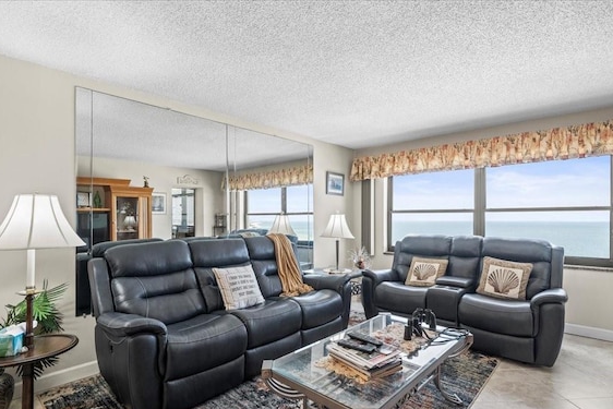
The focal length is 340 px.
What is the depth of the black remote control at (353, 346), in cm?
183.6
